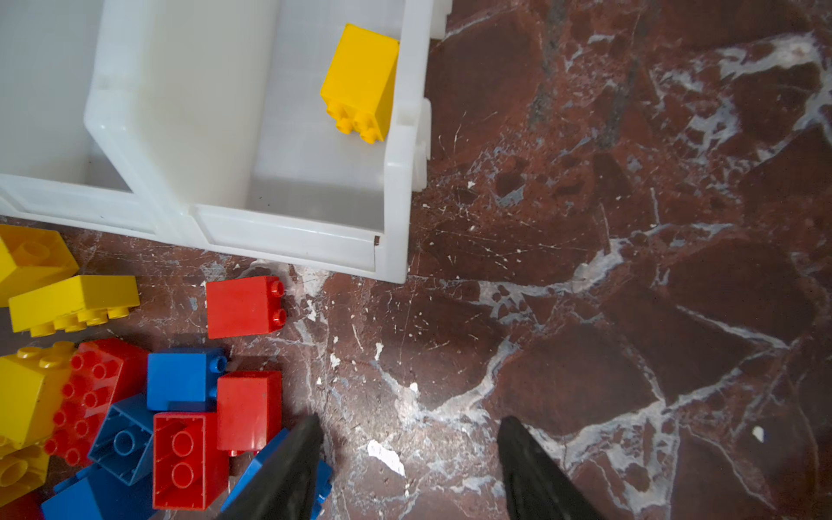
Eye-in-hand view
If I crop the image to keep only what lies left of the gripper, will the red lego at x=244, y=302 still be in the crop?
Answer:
yes
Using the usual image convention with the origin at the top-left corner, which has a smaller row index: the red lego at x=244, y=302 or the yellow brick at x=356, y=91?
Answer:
the yellow brick
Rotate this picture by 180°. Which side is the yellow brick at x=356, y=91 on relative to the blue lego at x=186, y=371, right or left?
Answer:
left
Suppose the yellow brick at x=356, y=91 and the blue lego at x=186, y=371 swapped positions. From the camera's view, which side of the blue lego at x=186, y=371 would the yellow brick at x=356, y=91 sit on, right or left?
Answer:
left
